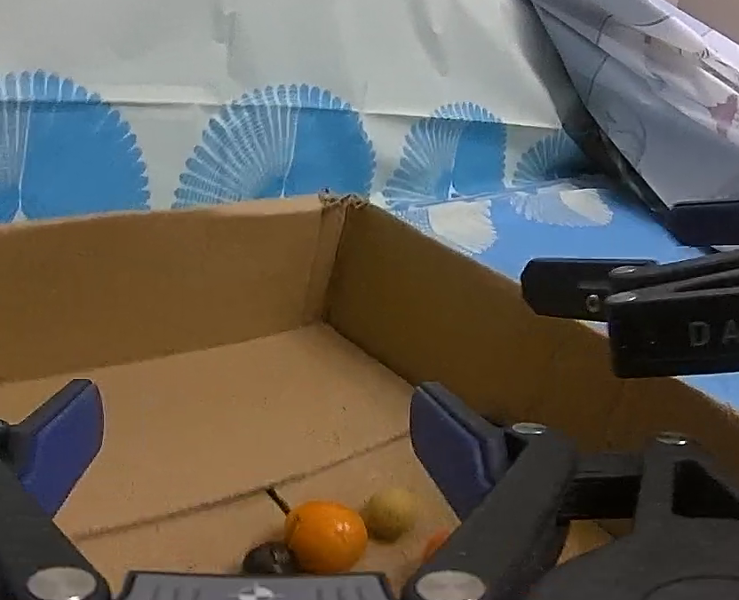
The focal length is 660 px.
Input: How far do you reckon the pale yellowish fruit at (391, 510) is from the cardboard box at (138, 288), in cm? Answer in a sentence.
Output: The direct distance between the pale yellowish fruit at (391, 510) and the cardboard box at (138, 288) works out to 20.1 cm.
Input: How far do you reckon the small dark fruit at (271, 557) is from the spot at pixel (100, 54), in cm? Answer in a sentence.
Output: The direct distance between the small dark fruit at (271, 557) and the spot at pixel (100, 54) works out to 48.3 cm.
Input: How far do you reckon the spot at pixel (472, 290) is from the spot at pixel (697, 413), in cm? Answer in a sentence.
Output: The direct distance between the spot at pixel (472, 290) and the spot at pixel (697, 413) works out to 16.0 cm.
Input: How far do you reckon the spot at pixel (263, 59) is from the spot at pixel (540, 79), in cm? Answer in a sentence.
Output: The direct distance between the spot at pixel (263, 59) and the spot at pixel (540, 79) works out to 54.4 cm.
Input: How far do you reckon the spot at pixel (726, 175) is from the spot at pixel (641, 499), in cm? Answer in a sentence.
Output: The direct distance between the spot at pixel (726, 175) and the spot at pixel (641, 499) works out to 96.8 cm.
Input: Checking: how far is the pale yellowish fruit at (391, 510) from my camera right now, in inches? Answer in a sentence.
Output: The pale yellowish fruit at (391, 510) has a depth from the camera of 12.9 in.
